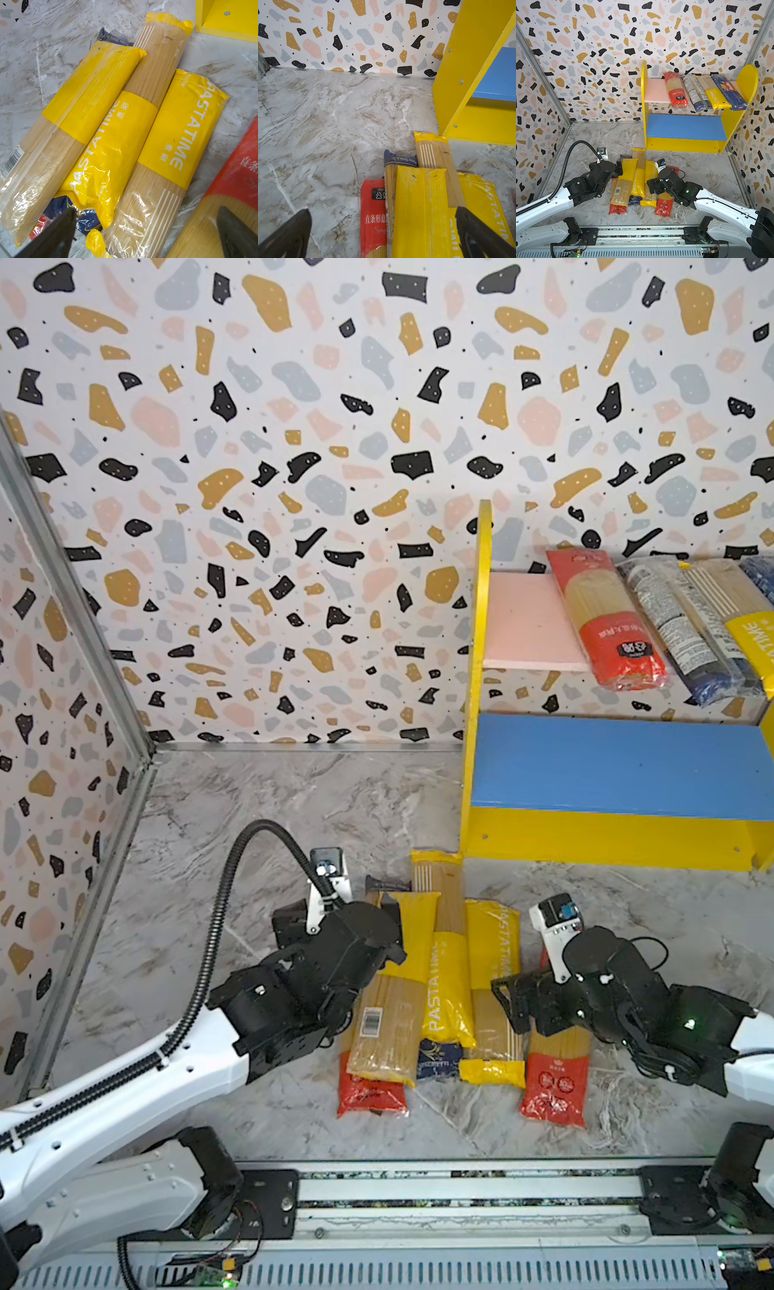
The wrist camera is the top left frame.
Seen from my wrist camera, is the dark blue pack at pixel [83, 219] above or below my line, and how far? Down by 4.1 inches
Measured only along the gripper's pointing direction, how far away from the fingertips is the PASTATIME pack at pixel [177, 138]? Approximately 4.4 inches
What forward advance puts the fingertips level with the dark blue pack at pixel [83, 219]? Approximately 2.7 inches
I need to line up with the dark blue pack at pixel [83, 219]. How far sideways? Left by 3.2 inches
